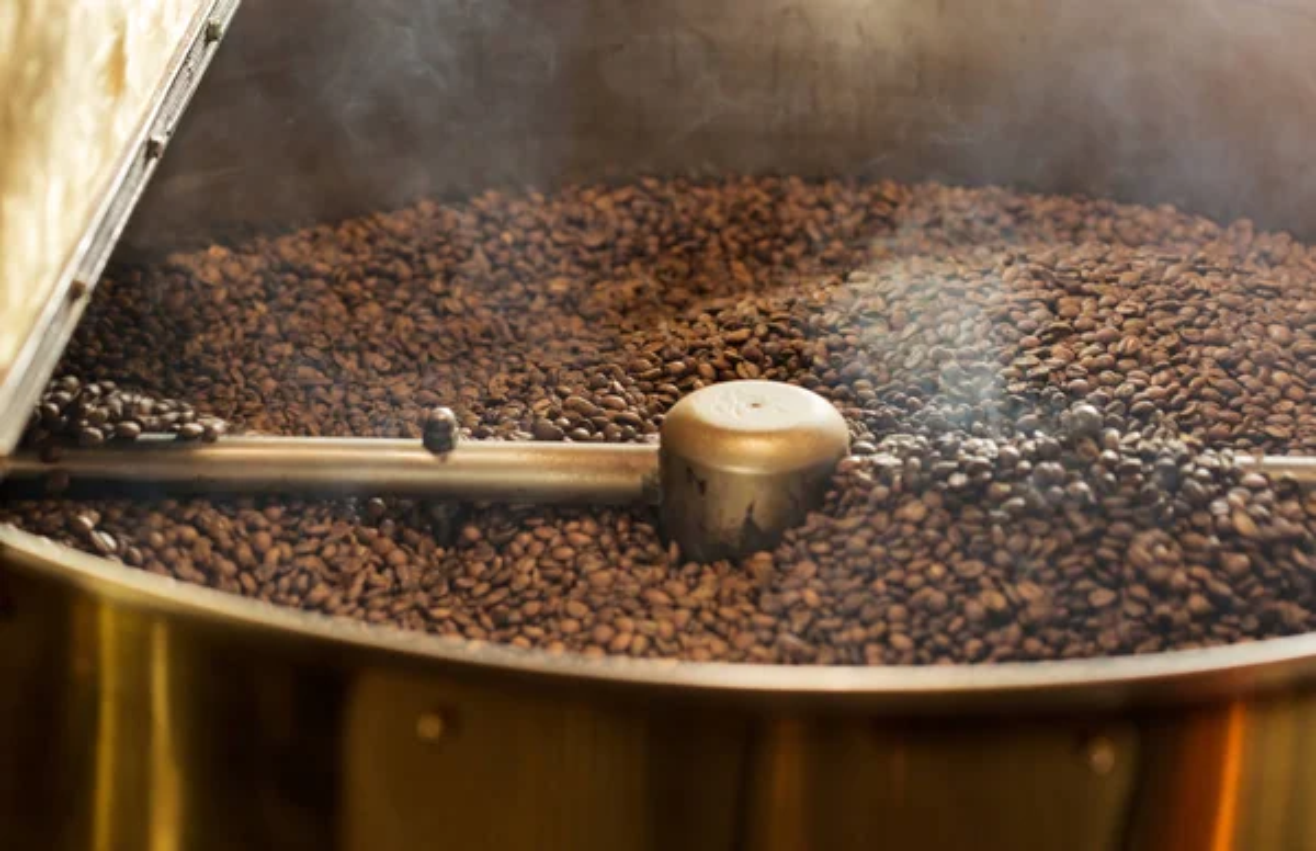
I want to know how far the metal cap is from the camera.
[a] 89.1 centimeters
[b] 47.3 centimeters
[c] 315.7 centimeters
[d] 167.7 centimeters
a
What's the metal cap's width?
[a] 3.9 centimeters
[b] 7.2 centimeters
b
